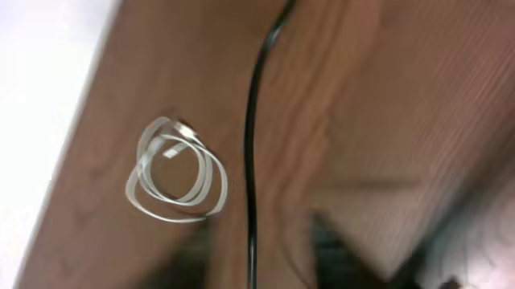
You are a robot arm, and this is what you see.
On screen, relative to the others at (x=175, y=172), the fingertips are lower.
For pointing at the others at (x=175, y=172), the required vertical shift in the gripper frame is down.
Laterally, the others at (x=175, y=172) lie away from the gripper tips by 106 mm left.
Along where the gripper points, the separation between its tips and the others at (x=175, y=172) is 225 mm.
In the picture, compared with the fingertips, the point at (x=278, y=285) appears lower.
